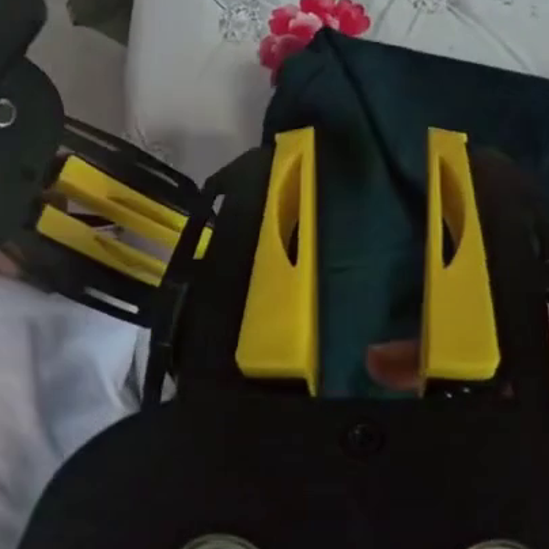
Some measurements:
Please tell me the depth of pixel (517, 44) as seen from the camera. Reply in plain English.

In this image, the depth of pixel (517, 44) is roughly 8.4 in.

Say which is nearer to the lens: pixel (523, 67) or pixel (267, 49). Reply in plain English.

Comparing pixel (523, 67) and pixel (267, 49), the smaller distance from the camera belongs to pixel (523, 67).

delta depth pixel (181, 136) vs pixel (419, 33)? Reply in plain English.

Subtracting the depth of pixel (419, 33) from that of pixel (181, 136) gives 2.4 in.

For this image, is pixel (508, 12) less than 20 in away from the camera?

yes

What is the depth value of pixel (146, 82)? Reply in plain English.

The distance between the camera and pixel (146, 82) comes out to 11.8 in.

